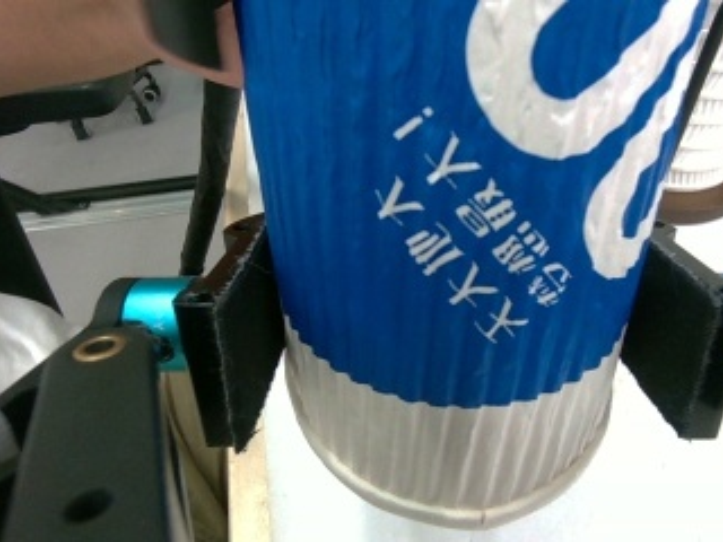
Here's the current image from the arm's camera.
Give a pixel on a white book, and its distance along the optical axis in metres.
Not in this picture.
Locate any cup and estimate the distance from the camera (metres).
column 457, row 226, 0.06 m
